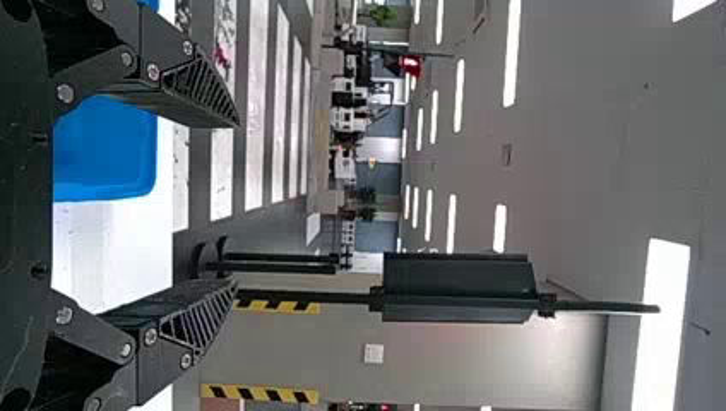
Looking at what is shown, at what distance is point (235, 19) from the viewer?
2765mm

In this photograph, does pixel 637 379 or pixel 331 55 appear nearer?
pixel 637 379

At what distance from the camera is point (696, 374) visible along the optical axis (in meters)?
1.747

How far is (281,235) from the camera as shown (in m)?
4.699

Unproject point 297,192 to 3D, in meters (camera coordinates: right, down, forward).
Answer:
(-1.009, -0.173, 5.637)

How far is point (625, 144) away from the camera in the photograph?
232.0 centimetres

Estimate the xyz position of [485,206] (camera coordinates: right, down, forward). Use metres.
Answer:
(1.625, 0.031, 4.942)

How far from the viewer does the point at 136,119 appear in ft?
1.304

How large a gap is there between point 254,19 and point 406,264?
264.6 centimetres

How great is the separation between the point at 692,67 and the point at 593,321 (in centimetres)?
157.1

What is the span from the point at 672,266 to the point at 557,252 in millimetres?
1173

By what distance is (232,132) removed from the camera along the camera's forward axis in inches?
112.54

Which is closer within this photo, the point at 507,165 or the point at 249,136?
the point at 249,136

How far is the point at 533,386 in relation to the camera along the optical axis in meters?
2.430

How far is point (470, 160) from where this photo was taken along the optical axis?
5.809 metres

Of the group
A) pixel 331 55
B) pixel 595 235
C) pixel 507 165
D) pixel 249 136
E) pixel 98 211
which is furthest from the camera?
pixel 331 55

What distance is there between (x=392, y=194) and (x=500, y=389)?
31.964 ft

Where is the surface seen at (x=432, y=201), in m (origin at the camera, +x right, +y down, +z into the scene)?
(1.480, -0.060, 7.990)

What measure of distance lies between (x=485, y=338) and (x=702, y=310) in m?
1.119

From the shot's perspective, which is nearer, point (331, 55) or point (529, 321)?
point (529, 321)

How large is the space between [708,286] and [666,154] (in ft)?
2.336

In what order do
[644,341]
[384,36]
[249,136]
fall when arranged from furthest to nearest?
[384,36], [249,136], [644,341]

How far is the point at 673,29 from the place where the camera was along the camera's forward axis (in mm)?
1980
